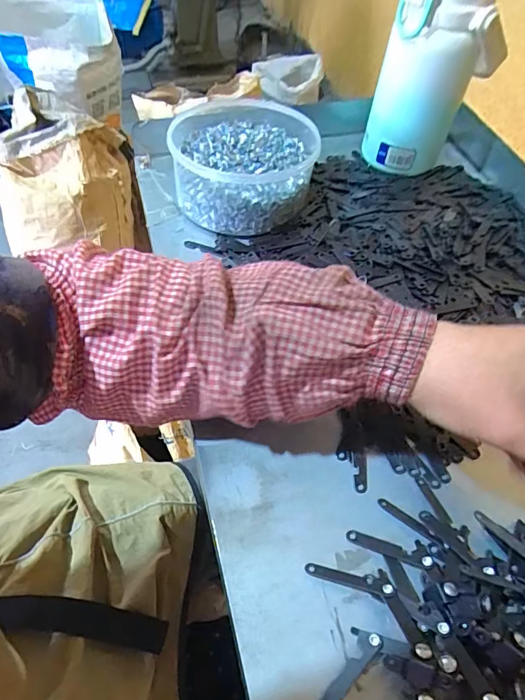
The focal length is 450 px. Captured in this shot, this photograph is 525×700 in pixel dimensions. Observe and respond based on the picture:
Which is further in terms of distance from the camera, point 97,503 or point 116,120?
point 116,120

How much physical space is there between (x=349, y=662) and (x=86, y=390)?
225 millimetres

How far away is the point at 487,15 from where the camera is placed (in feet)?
1.486

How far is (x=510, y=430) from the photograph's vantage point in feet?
0.745

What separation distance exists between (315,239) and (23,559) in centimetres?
41.1

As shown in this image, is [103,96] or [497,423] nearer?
[497,423]

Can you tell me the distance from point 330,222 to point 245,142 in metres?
0.125

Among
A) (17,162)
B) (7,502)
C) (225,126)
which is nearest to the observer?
(7,502)

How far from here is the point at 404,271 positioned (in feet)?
1.408

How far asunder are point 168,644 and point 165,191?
0.498m

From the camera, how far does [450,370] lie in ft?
0.781

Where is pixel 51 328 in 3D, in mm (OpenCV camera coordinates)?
(-119, -12, 247)

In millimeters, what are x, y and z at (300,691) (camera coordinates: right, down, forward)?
(21, 185, 224)

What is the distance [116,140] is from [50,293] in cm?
116.8

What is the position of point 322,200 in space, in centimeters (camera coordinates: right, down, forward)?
(6.3, -15.8, 51.6)

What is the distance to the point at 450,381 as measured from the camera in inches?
9.33

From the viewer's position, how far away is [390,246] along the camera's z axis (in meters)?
0.448

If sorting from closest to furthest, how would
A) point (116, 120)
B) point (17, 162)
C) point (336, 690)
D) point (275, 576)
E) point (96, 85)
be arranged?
point (336, 690) → point (275, 576) → point (17, 162) → point (96, 85) → point (116, 120)

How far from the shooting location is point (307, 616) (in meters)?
0.250

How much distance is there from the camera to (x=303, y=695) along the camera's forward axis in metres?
0.223

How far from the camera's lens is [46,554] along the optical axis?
1.275ft

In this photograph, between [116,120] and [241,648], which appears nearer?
[241,648]

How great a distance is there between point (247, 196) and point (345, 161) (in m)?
0.187
